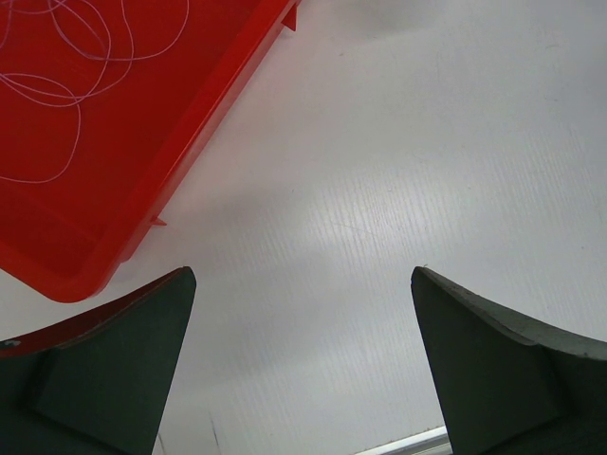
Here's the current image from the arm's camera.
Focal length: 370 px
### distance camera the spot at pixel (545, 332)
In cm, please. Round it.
around 8 cm

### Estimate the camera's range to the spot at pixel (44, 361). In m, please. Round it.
around 0.07 m

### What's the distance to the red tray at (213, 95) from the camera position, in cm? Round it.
around 21 cm

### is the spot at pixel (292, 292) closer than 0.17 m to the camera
no

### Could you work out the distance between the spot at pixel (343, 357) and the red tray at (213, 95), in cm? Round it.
around 21 cm

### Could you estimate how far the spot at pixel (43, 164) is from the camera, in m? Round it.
around 0.28 m

